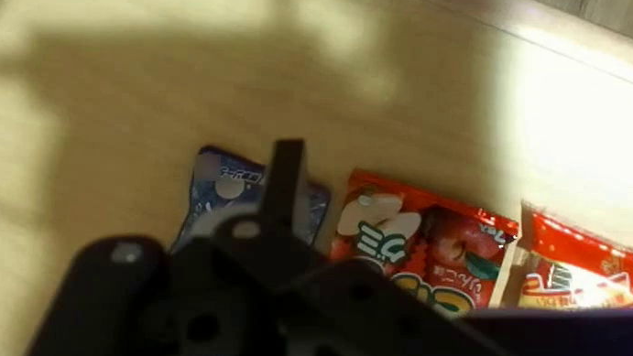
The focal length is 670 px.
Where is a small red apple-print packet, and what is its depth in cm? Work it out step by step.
Pixel: (434, 241)
Edges: (340, 216), (499, 274)
Apparent span = √((499 - 340)² + (274 - 216)²) = 169 px
Real span ≈ 9.5 cm
Distance from the camera = focal length · real span / apparent span = 670 · 9.5 / 169 = 37.7 cm
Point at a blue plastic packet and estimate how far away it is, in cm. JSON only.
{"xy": [227, 186], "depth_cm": 39.4}
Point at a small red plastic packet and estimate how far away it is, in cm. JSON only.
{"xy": [589, 273], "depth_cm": 36.2}
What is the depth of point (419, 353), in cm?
8.0
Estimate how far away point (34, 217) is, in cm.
41.5
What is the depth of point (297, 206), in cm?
13.0
